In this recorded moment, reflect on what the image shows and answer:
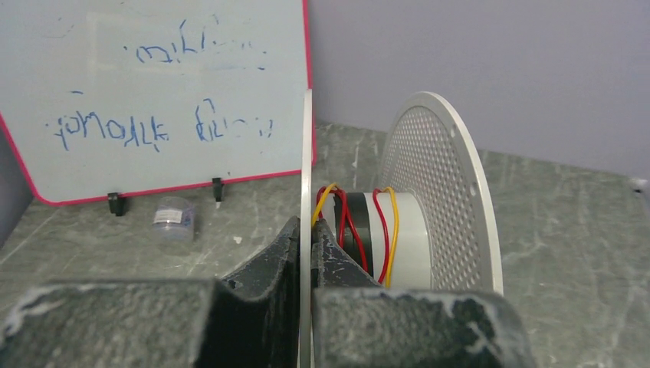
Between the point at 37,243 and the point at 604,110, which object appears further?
the point at 604,110

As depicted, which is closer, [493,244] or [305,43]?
[493,244]

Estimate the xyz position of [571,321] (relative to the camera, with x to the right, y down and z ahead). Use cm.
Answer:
(40.2, 22.0, 53.2)

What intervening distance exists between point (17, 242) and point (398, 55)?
640 millimetres

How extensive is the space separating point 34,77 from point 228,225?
318mm

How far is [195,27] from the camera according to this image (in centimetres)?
44.0

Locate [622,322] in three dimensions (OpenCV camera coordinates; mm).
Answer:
(494, 226, 543)

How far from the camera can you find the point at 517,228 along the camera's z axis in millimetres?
608

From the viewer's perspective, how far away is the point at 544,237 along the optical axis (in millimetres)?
606

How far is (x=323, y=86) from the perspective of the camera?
60.0 centimetres

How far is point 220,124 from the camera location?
0.50 m

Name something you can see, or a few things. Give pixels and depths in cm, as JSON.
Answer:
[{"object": "white round perforated spool", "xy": [441, 192], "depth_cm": 15.4}]

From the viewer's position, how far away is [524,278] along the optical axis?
1.833 feet

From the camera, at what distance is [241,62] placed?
1.540 ft

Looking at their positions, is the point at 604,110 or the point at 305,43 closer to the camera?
the point at 305,43

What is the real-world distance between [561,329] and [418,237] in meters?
0.53

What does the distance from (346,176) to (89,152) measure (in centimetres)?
40.5

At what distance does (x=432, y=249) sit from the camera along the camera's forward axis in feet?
0.54
